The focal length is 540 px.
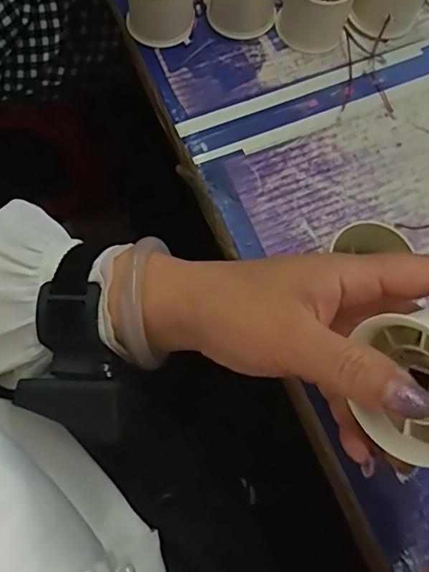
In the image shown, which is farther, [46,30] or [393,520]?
[46,30]

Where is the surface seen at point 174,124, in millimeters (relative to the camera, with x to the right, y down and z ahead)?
(-30, -122, 399)

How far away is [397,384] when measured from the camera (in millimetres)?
215

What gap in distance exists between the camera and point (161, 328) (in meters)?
0.276

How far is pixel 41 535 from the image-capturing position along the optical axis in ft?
0.793

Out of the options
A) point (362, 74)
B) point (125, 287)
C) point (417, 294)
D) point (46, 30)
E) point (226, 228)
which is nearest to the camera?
point (417, 294)

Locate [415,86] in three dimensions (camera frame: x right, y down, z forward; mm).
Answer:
(156, -156, 420)

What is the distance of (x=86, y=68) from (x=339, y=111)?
387 mm

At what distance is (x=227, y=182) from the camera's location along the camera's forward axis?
385 millimetres

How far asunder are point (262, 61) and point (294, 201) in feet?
0.412

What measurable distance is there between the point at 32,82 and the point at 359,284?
0.546 meters

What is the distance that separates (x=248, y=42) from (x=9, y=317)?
290 millimetres

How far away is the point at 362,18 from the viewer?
0.418 meters

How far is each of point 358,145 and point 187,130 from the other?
0.127 m

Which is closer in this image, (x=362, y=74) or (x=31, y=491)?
(x=31, y=491)

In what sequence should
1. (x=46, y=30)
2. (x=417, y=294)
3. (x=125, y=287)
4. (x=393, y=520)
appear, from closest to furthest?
(x=417, y=294), (x=125, y=287), (x=393, y=520), (x=46, y=30)

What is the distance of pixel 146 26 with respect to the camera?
1.351 feet

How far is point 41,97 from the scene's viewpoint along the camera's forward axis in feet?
2.249

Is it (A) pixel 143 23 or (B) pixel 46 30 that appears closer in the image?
(A) pixel 143 23

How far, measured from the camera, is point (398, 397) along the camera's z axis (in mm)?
213

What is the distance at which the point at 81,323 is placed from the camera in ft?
0.921

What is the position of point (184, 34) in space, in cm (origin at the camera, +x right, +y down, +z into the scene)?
(-2.4, -20.3, 41.9)
